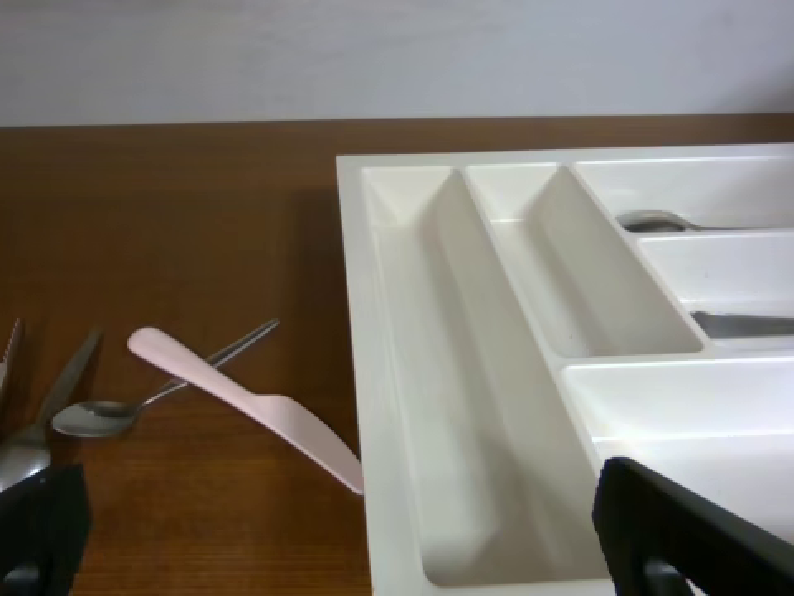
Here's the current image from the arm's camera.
To reach the tray at <540, 366> from the image centre, should the gripper move away from or towards the image's right edge?
towards
Compared with the spot now at the image centre, does the metal spoon at <91, 419> slip out of the picture later or earlier when the camera turns left?
later
Say someone nudges the metal spoon at <91, 419> straight away from the middle of the picture. Would it slide left or right?
left
